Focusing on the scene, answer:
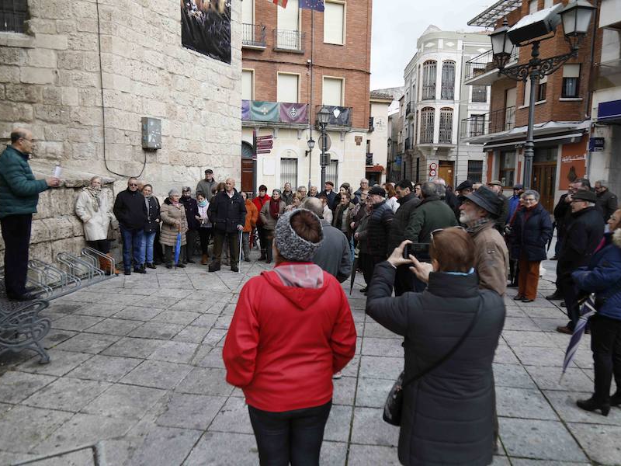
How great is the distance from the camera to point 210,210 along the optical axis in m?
9.01

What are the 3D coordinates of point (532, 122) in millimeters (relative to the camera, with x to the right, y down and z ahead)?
(4099, -2046, 8435)

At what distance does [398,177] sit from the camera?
46549 mm

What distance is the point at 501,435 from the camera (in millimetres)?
3215

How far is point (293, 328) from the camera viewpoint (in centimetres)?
199

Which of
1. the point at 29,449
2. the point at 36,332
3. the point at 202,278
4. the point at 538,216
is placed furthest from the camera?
the point at 202,278

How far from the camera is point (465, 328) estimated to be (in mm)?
1891

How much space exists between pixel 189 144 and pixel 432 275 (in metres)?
8.96

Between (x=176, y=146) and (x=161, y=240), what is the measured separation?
7.04 feet

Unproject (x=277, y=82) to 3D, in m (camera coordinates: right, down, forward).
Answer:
(-1.76, -7.99, 24.14)

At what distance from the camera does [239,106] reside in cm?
1164

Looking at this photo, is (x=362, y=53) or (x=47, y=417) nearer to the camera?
(x=47, y=417)

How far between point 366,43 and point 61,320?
23687mm

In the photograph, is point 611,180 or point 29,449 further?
point 611,180

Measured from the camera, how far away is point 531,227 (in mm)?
6704

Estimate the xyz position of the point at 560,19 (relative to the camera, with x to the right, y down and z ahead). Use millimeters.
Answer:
(4687, -3989, 8541)

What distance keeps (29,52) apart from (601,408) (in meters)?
8.99

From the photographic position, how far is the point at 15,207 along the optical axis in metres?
4.54

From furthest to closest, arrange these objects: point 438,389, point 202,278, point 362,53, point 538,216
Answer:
point 362,53
point 202,278
point 538,216
point 438,389

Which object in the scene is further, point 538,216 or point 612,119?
point 612,119

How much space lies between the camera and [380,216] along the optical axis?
607 centimetres

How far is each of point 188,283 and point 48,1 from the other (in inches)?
204

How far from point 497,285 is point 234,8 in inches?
403
